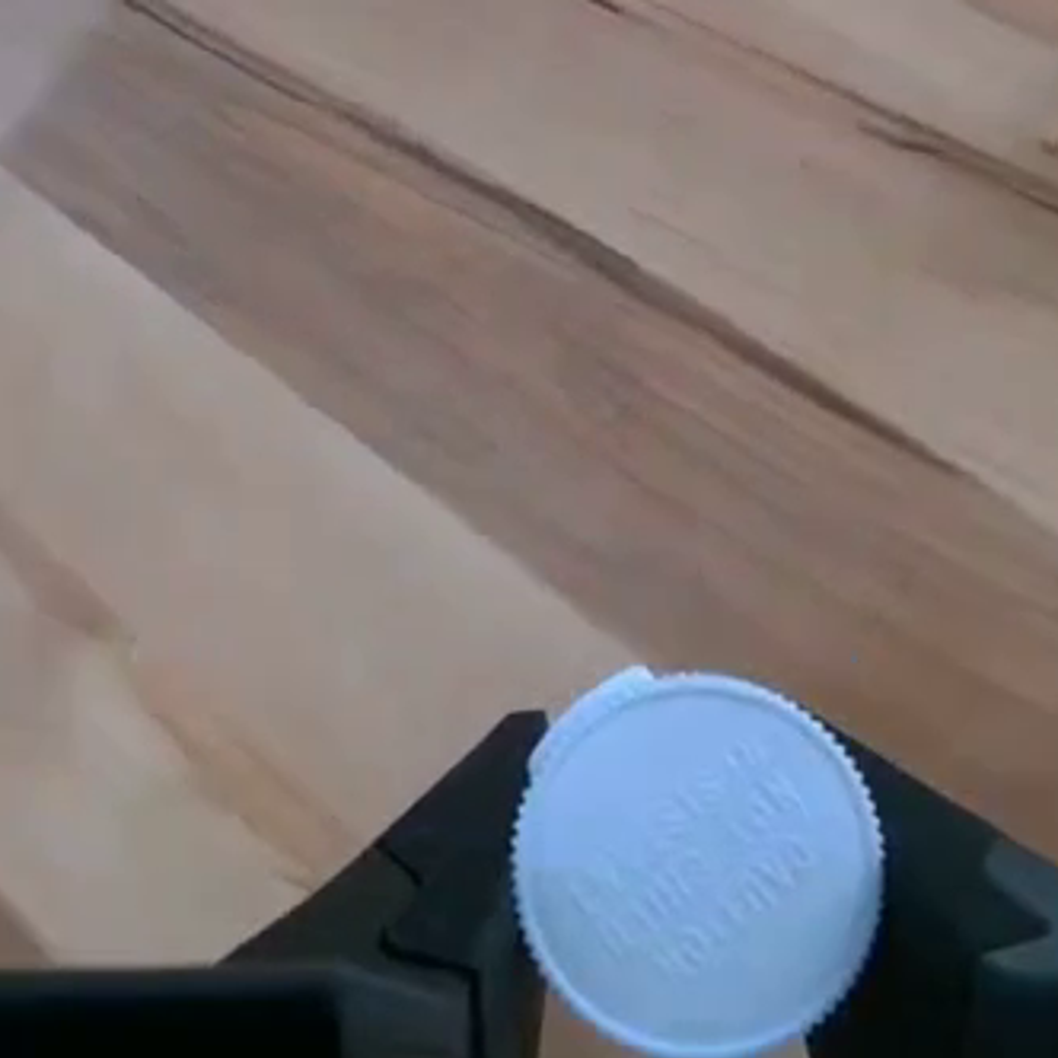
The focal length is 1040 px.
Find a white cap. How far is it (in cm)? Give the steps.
Location: (696, 865)
Endpoints: (514, 848), (881, 888)
Span in the image = √((881 − 514)² + (888 − 848)²) = 369 px
Real span ≈ 2.6 cm
Depth = focal length × real span / span in the image = 1040 × 2.6 / 369 = 7.3 cm
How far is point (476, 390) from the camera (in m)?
0.15
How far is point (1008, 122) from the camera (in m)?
0.14
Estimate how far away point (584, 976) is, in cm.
6.8
